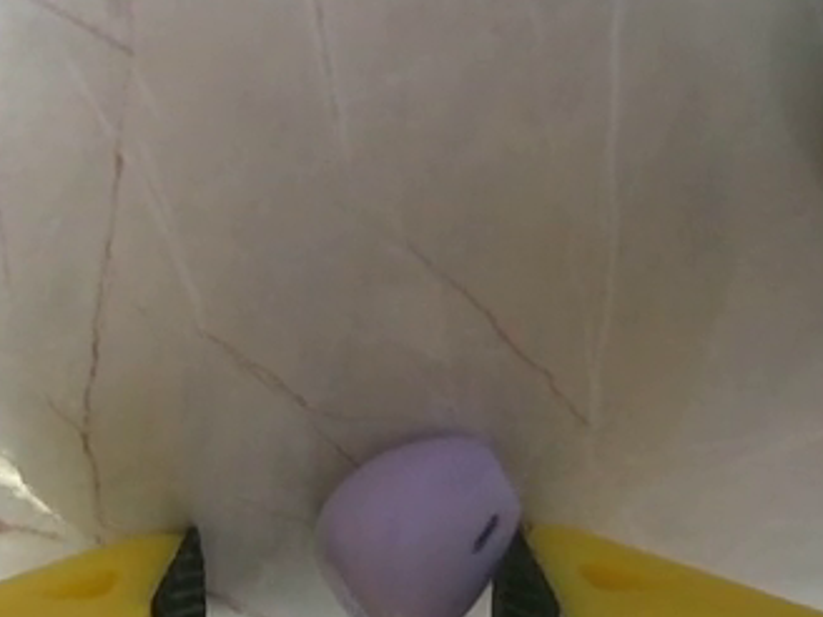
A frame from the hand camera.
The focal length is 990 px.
fingertip offset to the lavender earbud at 415,535 - 0.5 centimetres to the right, 1.2 centimetres up, 0.6 centimetres back.
